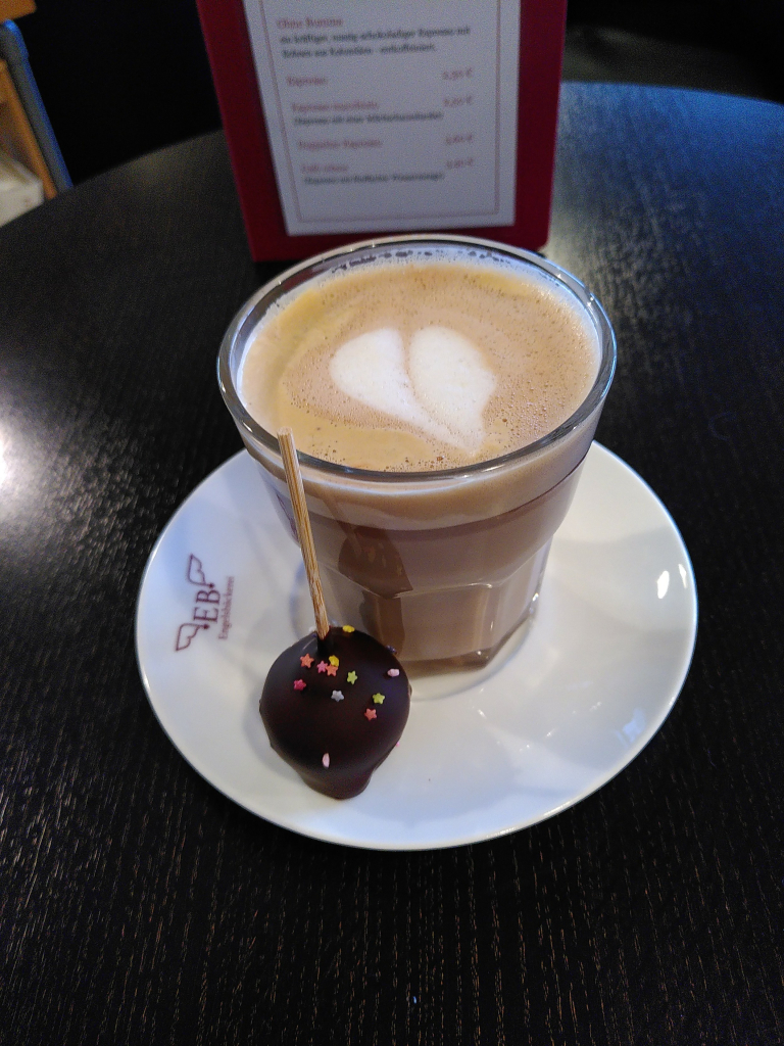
Query: Estimate the camera's range to the white saucer.
[A] 39.4 centimeters
[B] 25.9 centimeters
[C] 59.9 centimeters
[D] 17.0 centimeters
Result: [B]
Query: What's the z-distance of the glass cup from the camera?
[A] 23.5 centimeters
[B] 15.6 centimeters
Result: [A]
Query: What distance separates the wooden stick from the camera?
[A] 32.4 centimeters
[B] 15.4 centimeters
[C] 22.3 centimeters
Result: [C]
